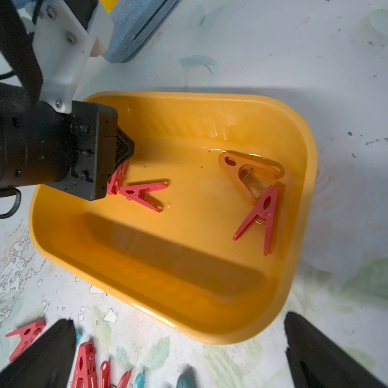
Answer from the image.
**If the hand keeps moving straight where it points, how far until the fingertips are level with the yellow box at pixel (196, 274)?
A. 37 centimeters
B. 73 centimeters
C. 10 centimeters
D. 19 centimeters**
C

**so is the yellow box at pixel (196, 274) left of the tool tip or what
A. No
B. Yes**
A

